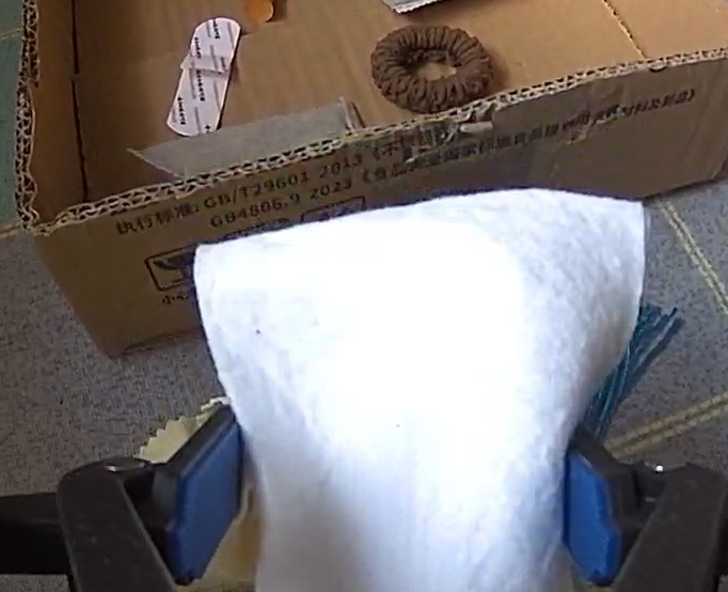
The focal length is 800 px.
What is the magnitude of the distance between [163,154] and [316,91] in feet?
0.229

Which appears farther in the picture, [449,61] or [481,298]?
[449,61]

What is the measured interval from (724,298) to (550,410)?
0.190 m

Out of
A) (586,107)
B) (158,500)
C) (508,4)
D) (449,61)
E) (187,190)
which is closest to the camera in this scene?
(158,500)

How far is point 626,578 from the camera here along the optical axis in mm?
71

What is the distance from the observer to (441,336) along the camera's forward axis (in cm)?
13.3

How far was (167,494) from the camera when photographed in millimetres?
102

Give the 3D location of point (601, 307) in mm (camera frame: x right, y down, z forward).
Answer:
(43, 2, 139)

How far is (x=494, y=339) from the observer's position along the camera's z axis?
0.131 metres

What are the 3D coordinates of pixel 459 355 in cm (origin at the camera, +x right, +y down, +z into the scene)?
(1.6, 1.0, 13.1)

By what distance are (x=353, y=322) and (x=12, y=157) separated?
0.240m

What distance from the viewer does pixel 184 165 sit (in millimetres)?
266

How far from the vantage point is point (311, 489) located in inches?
5.13

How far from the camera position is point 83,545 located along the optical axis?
78 mm

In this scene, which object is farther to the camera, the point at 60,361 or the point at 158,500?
the point at 60,361

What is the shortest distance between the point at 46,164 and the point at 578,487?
0.187m

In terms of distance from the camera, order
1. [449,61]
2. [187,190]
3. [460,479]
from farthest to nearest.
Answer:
[449,61], [187,190], [460,479]

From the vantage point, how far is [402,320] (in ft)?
0.446

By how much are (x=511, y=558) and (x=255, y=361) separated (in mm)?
55

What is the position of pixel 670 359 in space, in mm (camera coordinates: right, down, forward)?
(108, 24, 266)

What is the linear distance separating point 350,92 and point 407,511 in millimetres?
214

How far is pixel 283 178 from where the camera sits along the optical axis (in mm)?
216

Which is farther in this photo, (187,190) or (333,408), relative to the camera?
(187,190)
